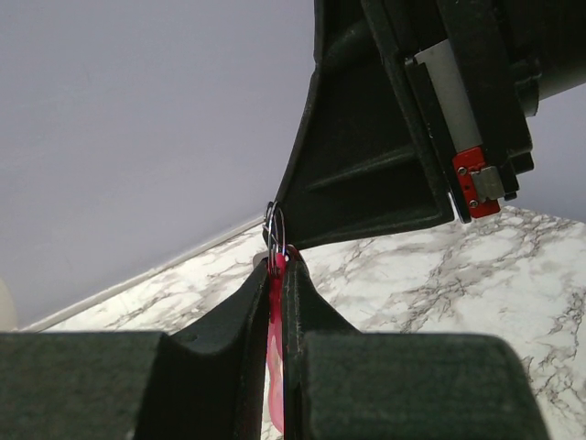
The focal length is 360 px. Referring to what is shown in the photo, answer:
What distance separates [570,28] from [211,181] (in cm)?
63.6

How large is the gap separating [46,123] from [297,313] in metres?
0.569

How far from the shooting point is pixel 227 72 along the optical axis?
2.102 feet

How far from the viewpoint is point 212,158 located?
2.190ft

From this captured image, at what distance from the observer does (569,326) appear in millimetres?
377

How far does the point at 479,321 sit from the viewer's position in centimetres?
40.6

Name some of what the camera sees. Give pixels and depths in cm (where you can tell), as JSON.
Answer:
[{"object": "keyring", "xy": [273, 223]}, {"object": "marble table", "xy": [439, 276], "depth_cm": 48.5}]

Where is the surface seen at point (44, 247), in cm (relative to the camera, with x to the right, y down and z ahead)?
(-38.5, 3.5, 54.2)

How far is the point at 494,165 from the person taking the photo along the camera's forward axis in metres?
0.093

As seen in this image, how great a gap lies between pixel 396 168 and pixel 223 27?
608 millimetres

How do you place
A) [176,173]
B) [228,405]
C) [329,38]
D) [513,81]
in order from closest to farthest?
[228,405] → [513,81] → [329,38] → [176,173]

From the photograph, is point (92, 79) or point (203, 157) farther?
point (203, 157)

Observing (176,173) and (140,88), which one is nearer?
(140,88)

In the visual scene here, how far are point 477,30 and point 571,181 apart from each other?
61.9 cm

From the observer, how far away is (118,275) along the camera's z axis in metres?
0.622

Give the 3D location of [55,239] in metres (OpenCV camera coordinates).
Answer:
(-0.372, 0.023, 0.549)

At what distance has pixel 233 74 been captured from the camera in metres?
0.649

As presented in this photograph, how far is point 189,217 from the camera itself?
67.2 cm
